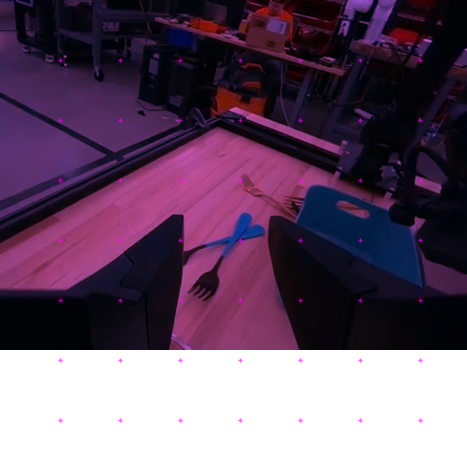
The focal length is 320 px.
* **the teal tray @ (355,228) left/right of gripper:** Right
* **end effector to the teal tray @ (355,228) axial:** 13 inches
